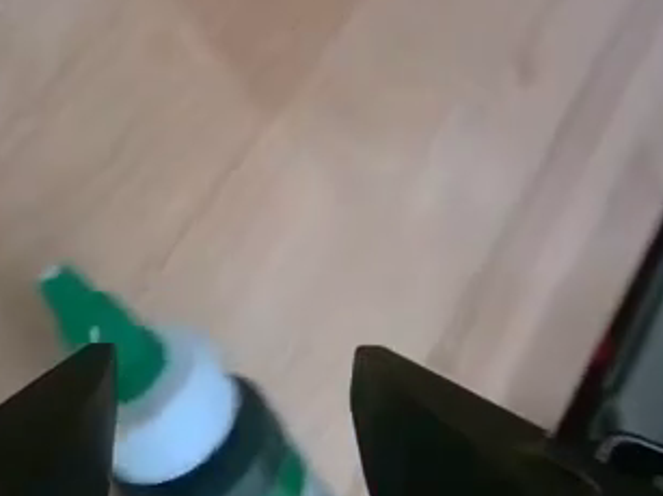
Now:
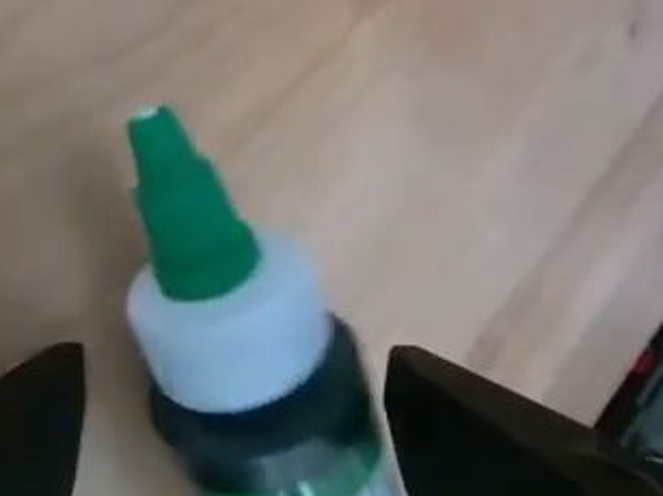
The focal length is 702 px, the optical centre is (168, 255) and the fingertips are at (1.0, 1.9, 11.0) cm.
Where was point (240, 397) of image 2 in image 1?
[173, 469]
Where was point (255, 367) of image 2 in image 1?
[177, 445]
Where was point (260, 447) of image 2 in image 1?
out of view
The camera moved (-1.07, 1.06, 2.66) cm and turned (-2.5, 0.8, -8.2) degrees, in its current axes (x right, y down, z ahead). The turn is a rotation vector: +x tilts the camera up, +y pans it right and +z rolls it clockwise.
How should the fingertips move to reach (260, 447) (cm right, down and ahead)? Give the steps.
Same point in image 1: out of view, so can't triangulate
Depth: about 9.5 cm
Right of the camera = (x - centre x) * depth / focal length = (260 - 168) * 9.5 / 702 = 1.2 cm
Down from the camera = (y - centre y) * depth / focal length = (447 - 255) * 9.5 / 702 = 2.6 cm
From the fingertips = (right, down, depth) - fingertips = (1.2, 2.6, 9.5) - (1.0, 1.9, 11.0) = (0.2, 0.7, -1.5) cm
Between the fingers? yes
